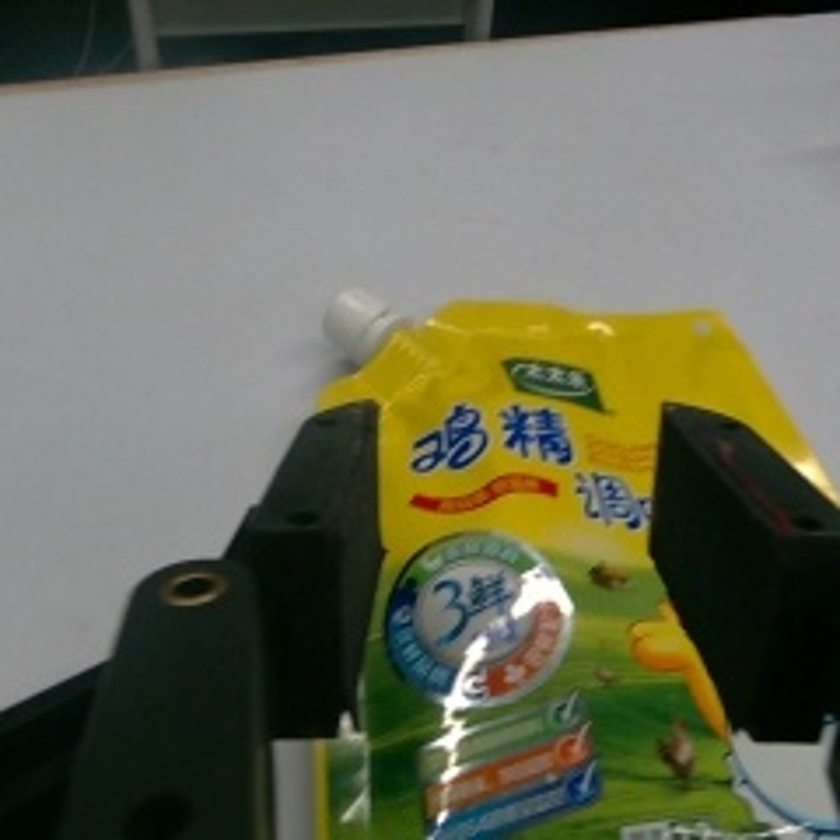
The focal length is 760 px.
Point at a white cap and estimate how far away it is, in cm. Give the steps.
Pixel: (358, 323)
Edge pixels: (339, 349), (381, 301)
Apparent size = √((381 − 339)² + (349 − 301)²) = 64 px
Physical size ≈ 2.1 cm
Distance = focal length × physical size / apparent size = 760 × 2.1 / 64 = 24.9 cm
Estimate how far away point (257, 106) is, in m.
0.390
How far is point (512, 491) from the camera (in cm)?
19.7
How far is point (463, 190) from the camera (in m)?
0.350
